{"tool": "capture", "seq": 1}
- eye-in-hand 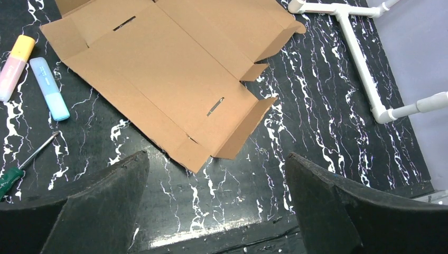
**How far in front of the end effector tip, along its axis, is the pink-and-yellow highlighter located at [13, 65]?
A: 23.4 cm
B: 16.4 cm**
A

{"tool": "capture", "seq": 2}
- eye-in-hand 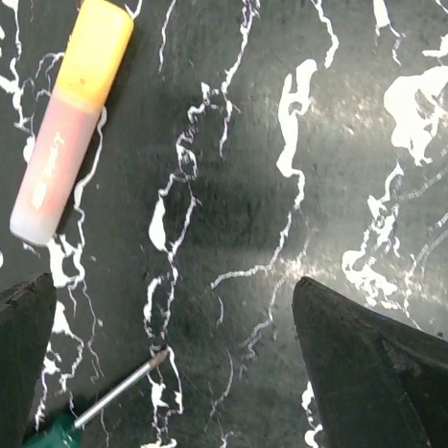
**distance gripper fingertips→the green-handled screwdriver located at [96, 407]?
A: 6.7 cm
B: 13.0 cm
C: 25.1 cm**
B

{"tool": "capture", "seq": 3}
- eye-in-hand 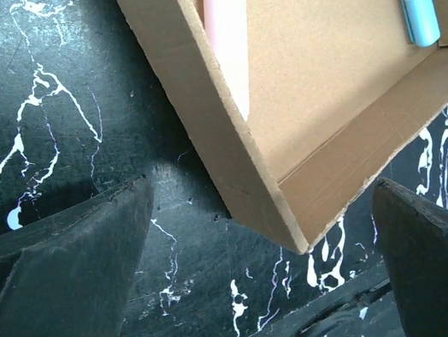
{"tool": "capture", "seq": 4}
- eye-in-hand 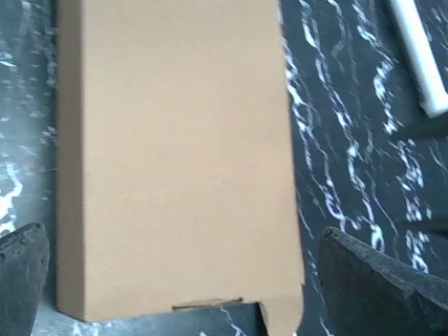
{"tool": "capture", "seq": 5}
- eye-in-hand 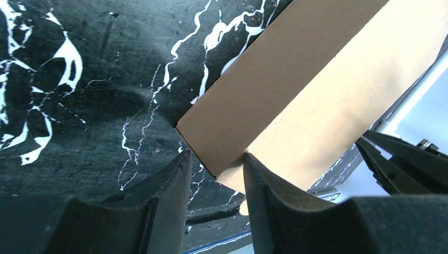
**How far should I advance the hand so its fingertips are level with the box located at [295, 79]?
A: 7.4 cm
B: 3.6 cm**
B

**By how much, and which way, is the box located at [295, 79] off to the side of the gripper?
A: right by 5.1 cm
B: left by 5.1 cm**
A

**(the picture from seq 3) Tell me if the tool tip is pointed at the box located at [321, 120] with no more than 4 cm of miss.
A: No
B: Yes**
A

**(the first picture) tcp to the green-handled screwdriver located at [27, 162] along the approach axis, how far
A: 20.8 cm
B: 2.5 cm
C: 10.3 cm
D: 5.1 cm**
C

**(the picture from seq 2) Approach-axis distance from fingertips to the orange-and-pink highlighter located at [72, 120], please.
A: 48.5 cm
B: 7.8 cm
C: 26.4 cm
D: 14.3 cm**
B

